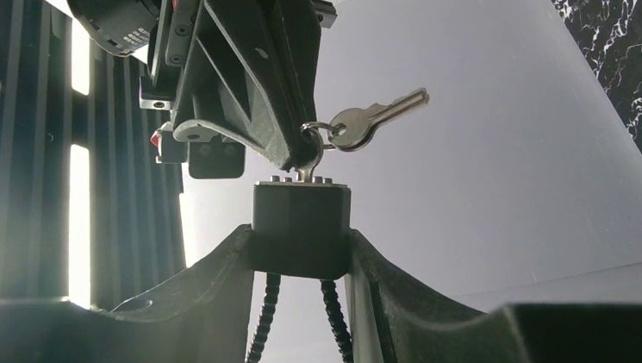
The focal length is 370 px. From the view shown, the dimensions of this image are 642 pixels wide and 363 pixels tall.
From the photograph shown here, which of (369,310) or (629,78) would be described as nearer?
(369,310)

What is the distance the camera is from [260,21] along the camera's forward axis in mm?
148

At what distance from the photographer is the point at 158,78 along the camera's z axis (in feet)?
0.657

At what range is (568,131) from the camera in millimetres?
736

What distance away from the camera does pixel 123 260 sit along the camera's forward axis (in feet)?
7.146

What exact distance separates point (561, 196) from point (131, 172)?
2.486 meters

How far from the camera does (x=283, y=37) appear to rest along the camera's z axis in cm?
15.0

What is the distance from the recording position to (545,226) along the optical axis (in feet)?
2.315

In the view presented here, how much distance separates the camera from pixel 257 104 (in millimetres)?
150

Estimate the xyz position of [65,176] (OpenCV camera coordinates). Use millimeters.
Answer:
(-1430, -29, 2007)

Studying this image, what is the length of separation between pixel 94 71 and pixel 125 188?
0.845 metres

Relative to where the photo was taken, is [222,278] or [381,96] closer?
[222,278]

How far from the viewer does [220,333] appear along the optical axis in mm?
78

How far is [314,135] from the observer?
5.20 inches

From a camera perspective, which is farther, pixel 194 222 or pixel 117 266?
pixel 117 266

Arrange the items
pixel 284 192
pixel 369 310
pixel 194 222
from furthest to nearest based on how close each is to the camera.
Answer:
pixel 194 222 → pixel 284 192 → pixel 369 310

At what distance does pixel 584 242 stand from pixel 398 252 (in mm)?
330

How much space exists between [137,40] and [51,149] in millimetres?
2223

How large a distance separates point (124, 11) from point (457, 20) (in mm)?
826

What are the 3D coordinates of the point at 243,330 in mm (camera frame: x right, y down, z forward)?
(-22, 43, 106)

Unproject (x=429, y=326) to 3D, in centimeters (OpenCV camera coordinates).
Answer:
(1.3, 1.8, 4.6)

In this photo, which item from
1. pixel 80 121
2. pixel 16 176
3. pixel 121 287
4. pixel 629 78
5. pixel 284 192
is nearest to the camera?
pixel 284 192

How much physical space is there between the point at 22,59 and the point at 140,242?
1.238 meters
